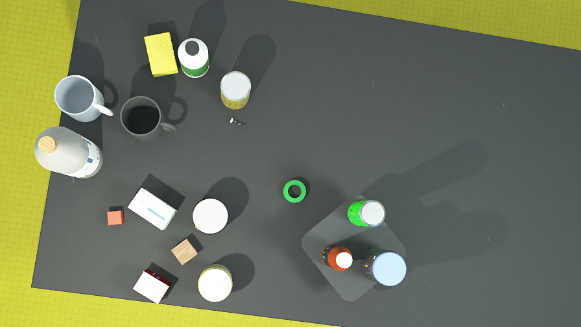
Operator: Camera-to-can located at (235, 89) range, in m? Answer in a sentence.
Robot: Relative to the camera, the can located at (235, 89) sits at a depth of 1.42 metres.
Operator: What depth does the camera see the box located at (152, 209) at, in m? Answer in a sentence.
Robot: From where the picture was taken, the box located at (152, 209) is about 1.43 metres away.
Operator: How far off is the bottle located at (194, 58) from the can located at (235, 89), in m? Answer in a sentence.
Robot: The straight-line distance between the can located at (235, 89) and the bottle located at (194, 58) is 0.11 metres.
Operator: Give me the depth of the mug located at (80, 98). Measure in m. Answer in a sentence.
Robot: Measured from the camera, the mug located at (80, 98) is 1.50 metres away.
